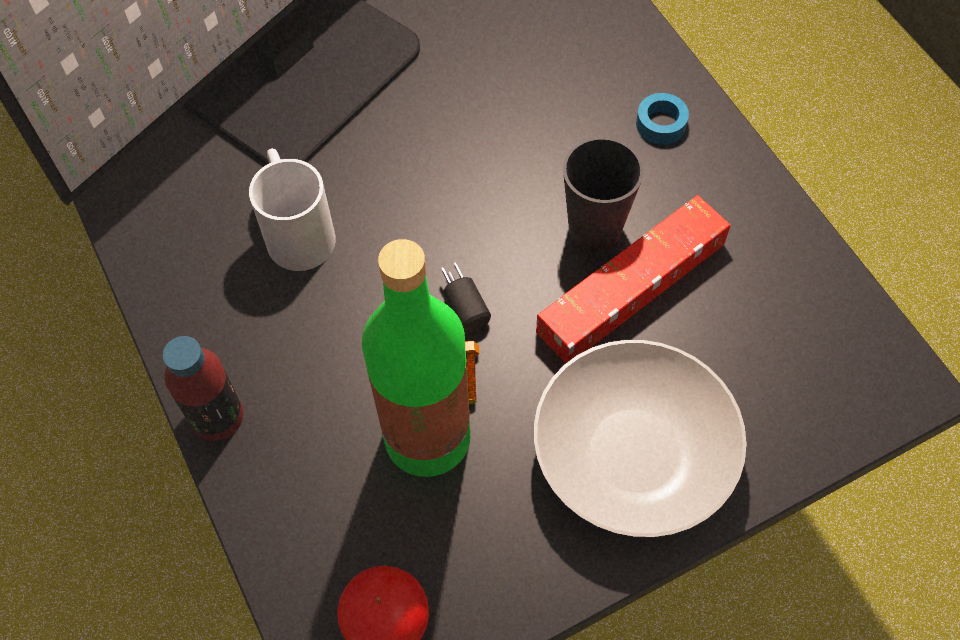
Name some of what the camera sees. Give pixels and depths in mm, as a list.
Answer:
- cup [600,180]: 1067 mm
- box [632,279]: 1026 mm

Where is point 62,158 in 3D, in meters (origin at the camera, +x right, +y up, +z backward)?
(-0.356, 0.138, -0.966)

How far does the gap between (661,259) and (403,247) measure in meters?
0.37

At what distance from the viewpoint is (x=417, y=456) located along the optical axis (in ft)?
3.07

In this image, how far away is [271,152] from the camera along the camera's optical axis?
3.440 ft

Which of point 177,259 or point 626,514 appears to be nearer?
point 626,514

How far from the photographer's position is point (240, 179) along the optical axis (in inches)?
44.40

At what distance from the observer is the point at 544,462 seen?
0.94 metres

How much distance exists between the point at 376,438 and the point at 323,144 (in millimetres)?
324

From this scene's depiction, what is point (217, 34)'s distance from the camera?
103.9 centimetres

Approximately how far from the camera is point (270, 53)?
3.743 feet

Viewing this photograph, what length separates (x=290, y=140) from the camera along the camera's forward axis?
1.14 m

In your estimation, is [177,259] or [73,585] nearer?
[177,259]

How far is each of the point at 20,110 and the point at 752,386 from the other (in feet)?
2.16

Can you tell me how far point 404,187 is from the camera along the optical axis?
112.0 cm

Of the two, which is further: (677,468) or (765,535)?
(765,535)

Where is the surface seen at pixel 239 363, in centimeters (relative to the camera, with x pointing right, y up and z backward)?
(-21.9, -4.0, -103.2)

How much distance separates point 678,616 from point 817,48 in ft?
3.40
